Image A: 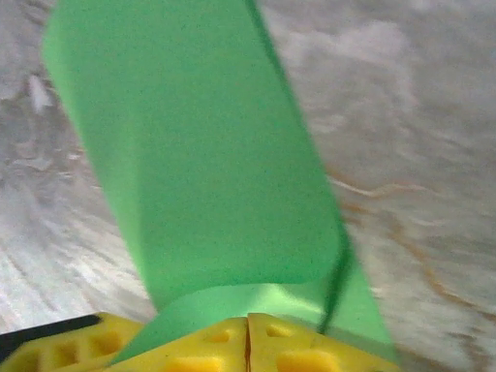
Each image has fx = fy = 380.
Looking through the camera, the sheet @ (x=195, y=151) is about 0.105 m away.
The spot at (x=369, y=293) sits 0.080 m from the camera.
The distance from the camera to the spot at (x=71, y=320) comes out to 0.140 m.
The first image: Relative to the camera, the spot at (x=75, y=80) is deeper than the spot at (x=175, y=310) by 0.029 m.
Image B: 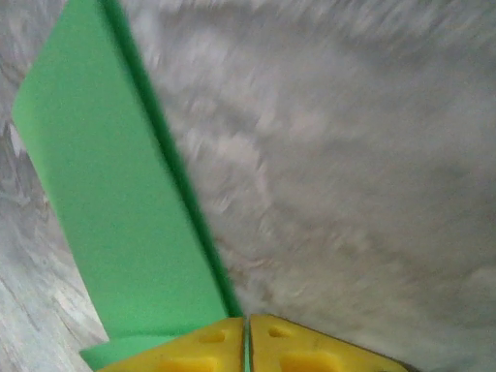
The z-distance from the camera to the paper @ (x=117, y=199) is 0.129 m.
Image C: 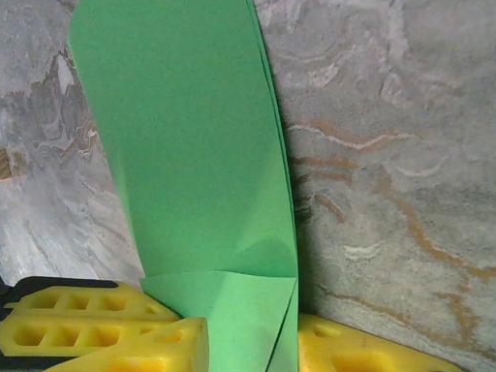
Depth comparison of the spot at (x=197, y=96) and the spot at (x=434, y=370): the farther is the spot at (x=197, y=96).
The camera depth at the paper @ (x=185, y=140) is 0.112 m.
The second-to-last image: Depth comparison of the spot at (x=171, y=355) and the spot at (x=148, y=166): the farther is the spot at (x=148, y=166).
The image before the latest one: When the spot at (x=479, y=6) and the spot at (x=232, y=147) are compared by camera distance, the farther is the spot at (x=232, y=147).
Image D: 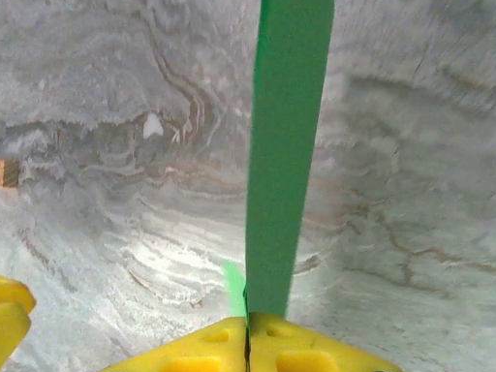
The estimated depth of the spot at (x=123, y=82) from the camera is 0.295 m.
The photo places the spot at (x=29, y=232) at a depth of 0.378 m.
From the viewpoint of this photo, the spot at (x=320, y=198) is 0.194 m away.
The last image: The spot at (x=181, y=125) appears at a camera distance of 0.255 m.
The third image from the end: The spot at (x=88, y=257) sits 0.165 m from the camera.
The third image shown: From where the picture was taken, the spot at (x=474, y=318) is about 0.063 m away.
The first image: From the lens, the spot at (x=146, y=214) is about 0.135 m away.
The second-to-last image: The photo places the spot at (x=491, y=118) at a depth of 0.055 m.
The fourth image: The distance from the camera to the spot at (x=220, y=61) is 0.237 m.
